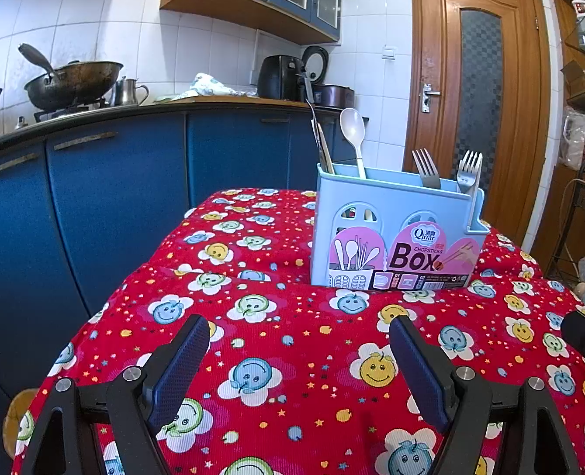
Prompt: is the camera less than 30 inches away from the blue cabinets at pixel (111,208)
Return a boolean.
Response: true

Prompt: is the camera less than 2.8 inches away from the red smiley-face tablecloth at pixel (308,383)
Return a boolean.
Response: false

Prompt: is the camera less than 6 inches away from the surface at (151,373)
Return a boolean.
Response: true

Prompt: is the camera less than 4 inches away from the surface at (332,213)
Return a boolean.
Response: false

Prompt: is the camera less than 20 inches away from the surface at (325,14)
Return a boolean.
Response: false

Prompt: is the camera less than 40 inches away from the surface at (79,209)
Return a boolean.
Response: true

